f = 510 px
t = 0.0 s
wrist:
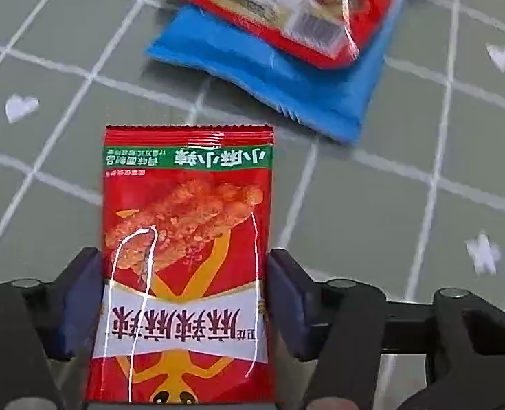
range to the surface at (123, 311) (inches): 5
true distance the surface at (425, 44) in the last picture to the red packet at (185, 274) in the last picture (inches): 6
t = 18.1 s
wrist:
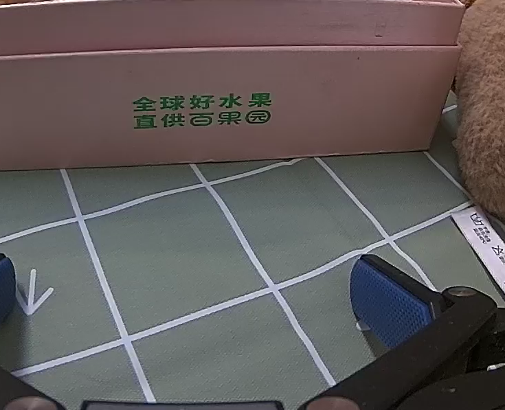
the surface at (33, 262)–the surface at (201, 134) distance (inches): 3
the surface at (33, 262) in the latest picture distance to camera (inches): 6
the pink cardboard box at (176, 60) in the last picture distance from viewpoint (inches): 6
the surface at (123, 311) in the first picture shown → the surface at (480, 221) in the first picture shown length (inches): 5
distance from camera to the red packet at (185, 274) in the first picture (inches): 5
